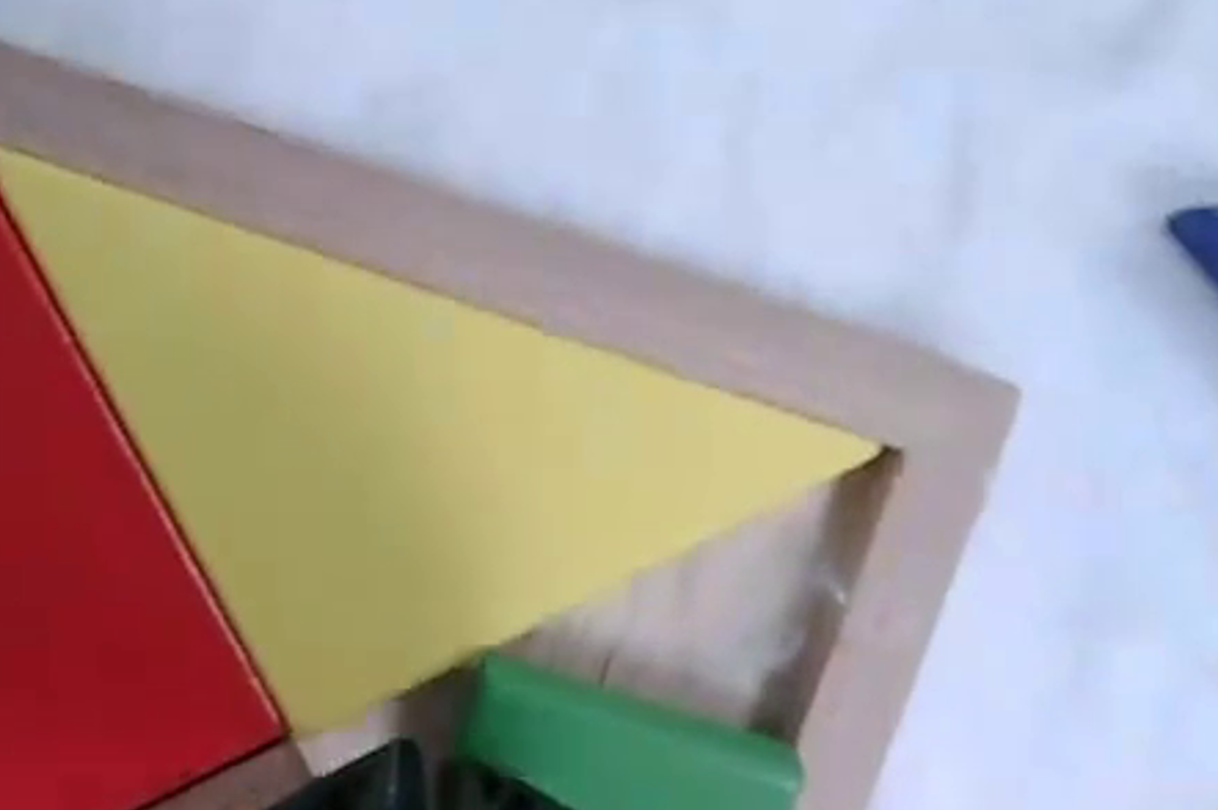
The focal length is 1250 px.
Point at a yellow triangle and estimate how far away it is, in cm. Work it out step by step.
Pixel: (403, 475)
Endpoints: (288, 718), (432, 292)
Apparent size = √((432 − 288)² + (718 − 292)²) = 450 px
Physical size ≈ 4.9 cm
Distance from the camera = focal length × physical size / apparent size = 1250 × 4.9 / 450 = 13.6 cm
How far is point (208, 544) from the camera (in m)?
0.136
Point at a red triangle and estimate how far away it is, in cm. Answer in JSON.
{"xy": [34, 668], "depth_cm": 13.7}
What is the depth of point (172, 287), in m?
0.131
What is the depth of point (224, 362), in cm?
13.2
